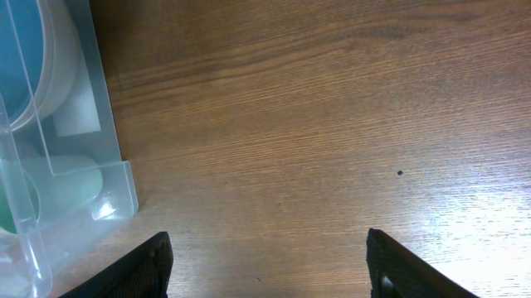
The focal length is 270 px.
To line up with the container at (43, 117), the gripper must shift left.
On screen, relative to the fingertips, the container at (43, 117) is higher.
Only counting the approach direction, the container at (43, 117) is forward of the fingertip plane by 19.6 cm.
